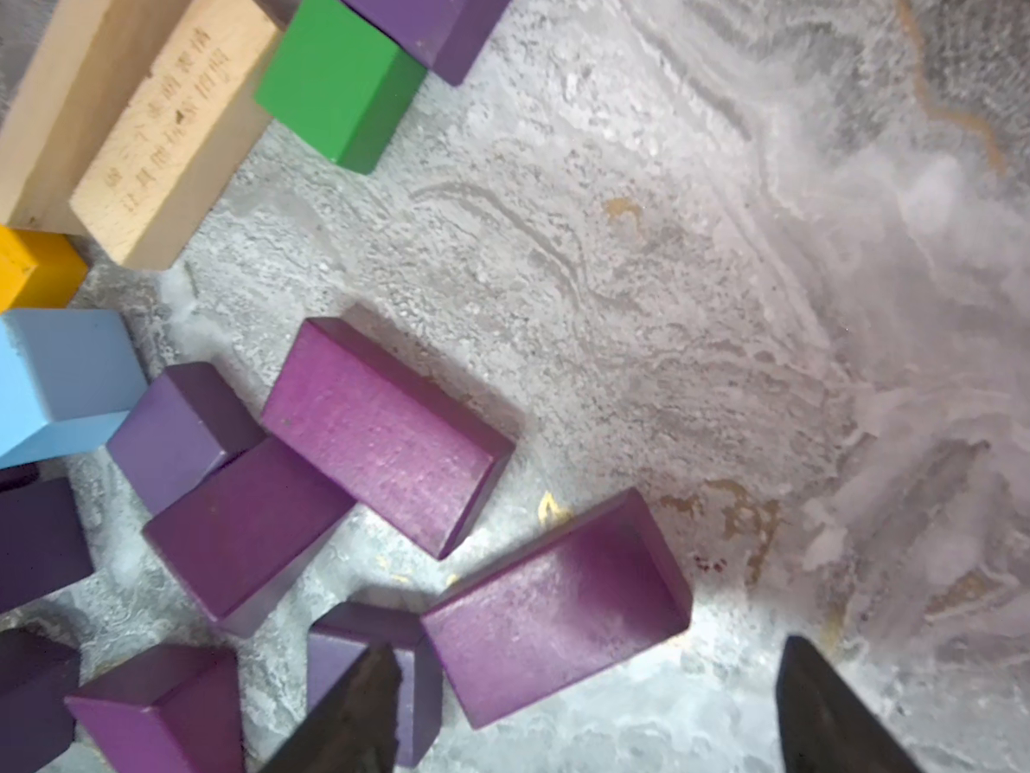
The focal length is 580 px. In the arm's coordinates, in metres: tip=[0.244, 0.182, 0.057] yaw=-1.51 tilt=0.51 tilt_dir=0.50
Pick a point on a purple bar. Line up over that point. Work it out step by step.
Purple bar: pixel (586, 598)
Going straight down, the gripper lands at: (617, 586)
Gap right in the image: about -0.007 m
Gap up in the image: about -0.003 m
Image right, in the arm's axes = (cos(yaw), sin(yaw)) = (cos(-1.51), sin(-1.51)) = (0.061, -0.998)
Image up, in the arm's axes = (-sin(yaw), cos(yaw)) = (0.998, 0.061)
Move = gap right * image right + gap up * image up = -0.007 * (0.061, -0.998) + (-0.003) * (0.998, 0.061) = (-0.003, 0.007) m
New position = tip + move = (0.244, 0.182) + (-0.003, 0.007) = (0.241, 0.189) m
Distance to move = sqrt((-0.003)^2 + 0.007^2) = 0.008 m
Lined up already (within 0.02 m)? 0.008 < 0.02, so yes
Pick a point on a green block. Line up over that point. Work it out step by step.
Green block: pixel (338, 86)
Going straight down, the gripper lands at: (617, 586)
Gap right in the image: about -0.068 m
Gap up in the image: about 0.107 m
Image right, in the arm's axes = (cos(yaw), sin(yaw)) = (cos(-1.51), sin(-1.51)) = (0.061, -0.998)
Image up, in the arm's axes = (-sin(yaw), cos(yaw)) = (0.998, 0.061)
Move = gap right * image right + gap up * image up = -0.068 * (0.061, -0.998) + 0.107 * (0.998, 0.061) = (0.103, 0.074) m
New position = tip + move = (0.244, 0.182) + (0.103, 0.074) = (0.347, 0.256) m
Distance to move = sqrt(0.103^2 + 0.074^2) = 0.127 m
Lined up already (within 0.02 m)? 0.127 >= 0.02, so no
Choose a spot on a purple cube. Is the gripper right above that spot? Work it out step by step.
Purple cube: pixel (355, 410)
Going straight down, the gripper lands at: (617, 586)
Gap right in the image: about -0.065 m
Gap up in the image: about 0.034 m
Image right, in the arm's axes = (cos(yaw), sin(yaw)) = (cos(-1.51), sin(-1.51)) = (0.061, -0.998)
Image up, in the arm's axes = (-sin(yaw), cos(yaw)) = (0.998, 0.061)
Move = gap right * image right + gap up * image up = -0.065 * (0.061, -0.998) + 0.034 * (0.998, 0.061) = (0.030, 0.067) m
New position = tip + move = (0.244, 0.182) + (0.030, 0.067) = (0.274, 0.249) m
Distance to move = sqrt(0.030^2 + 0.067^2) = 0.073 m
Lined up (within 0.02 m)? 0.073 >= 0.02, so no
